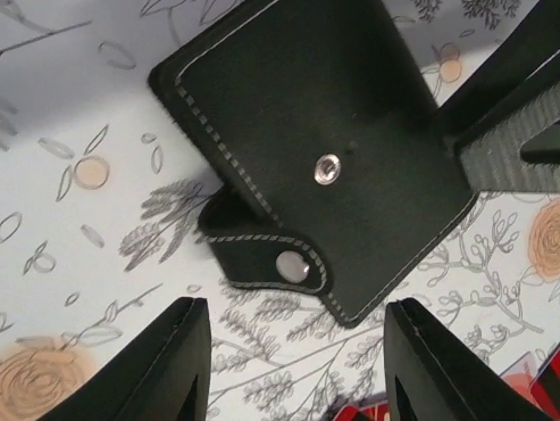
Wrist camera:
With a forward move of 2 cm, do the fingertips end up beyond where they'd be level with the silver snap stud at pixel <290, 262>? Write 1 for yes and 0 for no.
0
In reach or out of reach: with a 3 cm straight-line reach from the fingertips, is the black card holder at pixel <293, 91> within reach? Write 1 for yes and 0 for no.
0
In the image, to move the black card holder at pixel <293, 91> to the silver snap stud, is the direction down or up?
down
